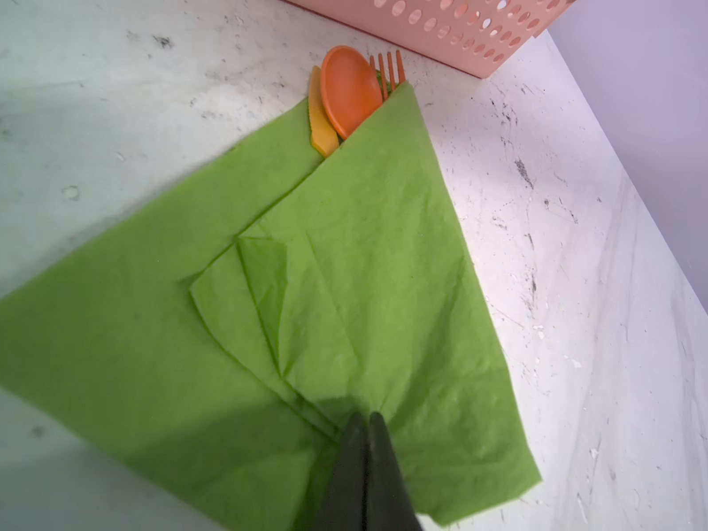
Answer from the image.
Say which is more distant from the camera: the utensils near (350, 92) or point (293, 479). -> The utensils near (350, 92), it's more distant.
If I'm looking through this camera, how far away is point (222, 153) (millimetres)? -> Roughly 117 millimetres.
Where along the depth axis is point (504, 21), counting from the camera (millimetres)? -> Close to 217 millimetres.
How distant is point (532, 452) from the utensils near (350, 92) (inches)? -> The distance is about 7.4 inches.
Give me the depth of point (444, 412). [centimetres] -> Estimated at 10.9 centimetres.
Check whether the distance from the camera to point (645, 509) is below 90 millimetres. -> Nope.
